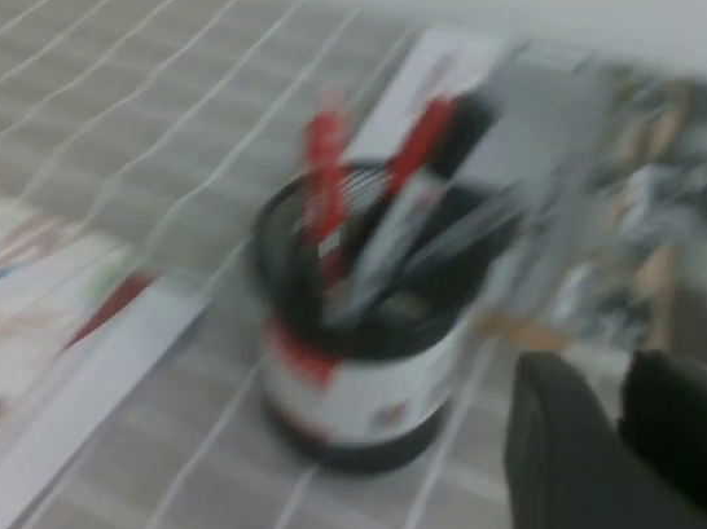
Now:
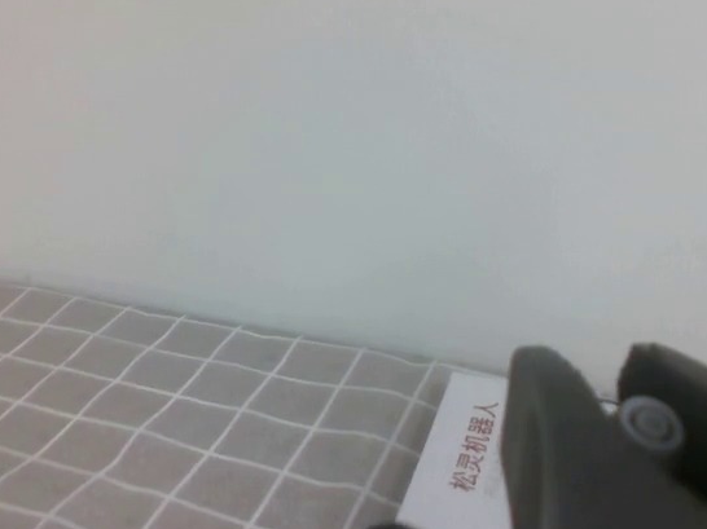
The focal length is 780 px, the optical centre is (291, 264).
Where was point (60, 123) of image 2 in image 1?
out of view
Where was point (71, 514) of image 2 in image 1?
[97, 133]
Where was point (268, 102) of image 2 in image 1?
out of view
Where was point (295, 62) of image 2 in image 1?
out of view
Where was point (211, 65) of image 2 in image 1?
out of view
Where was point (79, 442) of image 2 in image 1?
[98, 84]
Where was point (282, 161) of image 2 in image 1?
out of view
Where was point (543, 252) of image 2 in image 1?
out of view
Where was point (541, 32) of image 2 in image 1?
out of view
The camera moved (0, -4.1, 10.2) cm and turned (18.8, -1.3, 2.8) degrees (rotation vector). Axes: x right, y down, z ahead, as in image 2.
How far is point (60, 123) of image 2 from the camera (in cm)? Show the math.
In image 1: out of view, so can't triangulate
Depth by eye: about 54.9 cm
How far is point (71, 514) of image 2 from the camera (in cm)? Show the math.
In image 1: (97, 133)
Lens distortion: small
Corrected for the turn = (97, 133) rotated by (-18.8, 1.3, -2.8) degrees = (116, 400)
Parallax in y = 400 - 514 = -114 px
Pixels from centre = 400 - 264 = 136 px
Depth = (focal length * move down - pixels from centre * move ahead) / parallax = (780 * (-4.1) - 136 * 10.2) / (-114) = (-3198 - 1387.2) / (-114) = -4585.2 / (-114) = 40.2 cm
